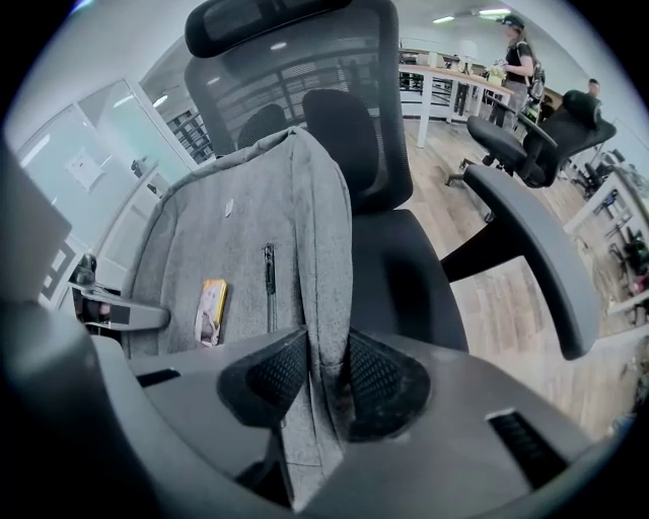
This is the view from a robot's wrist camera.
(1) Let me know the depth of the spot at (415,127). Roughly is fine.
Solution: 143 centimetres
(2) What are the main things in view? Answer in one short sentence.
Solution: There are office chairs, a grey fabric item with a zip, a small colourful packet or card, a white-legged table and people in the background.
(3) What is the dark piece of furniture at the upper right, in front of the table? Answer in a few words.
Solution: A black office chair
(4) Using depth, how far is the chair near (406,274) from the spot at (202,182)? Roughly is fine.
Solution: 42 centimetres
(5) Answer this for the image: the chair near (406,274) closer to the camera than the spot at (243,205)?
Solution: no
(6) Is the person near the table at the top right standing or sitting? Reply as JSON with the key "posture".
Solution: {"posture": "standing"}
